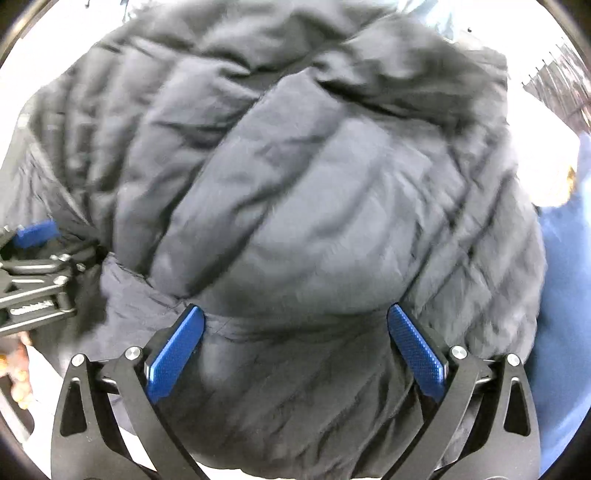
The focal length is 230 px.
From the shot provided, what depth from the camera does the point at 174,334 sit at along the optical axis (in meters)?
0.077

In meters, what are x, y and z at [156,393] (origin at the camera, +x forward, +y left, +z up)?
(0.052, 0.048, -0.055)

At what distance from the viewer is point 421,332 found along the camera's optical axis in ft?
0.256

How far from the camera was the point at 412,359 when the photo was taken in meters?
0.076

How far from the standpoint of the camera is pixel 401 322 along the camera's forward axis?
9.1 cm

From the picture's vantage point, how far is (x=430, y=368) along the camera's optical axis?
0.201 ft

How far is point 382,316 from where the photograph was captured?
11.0 cm

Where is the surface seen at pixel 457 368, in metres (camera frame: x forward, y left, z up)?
(0.053, -0.057, -0.047)

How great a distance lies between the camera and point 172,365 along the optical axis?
0.069 m

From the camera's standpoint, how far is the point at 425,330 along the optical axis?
3.08 inches

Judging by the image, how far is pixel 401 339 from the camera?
0.290ft
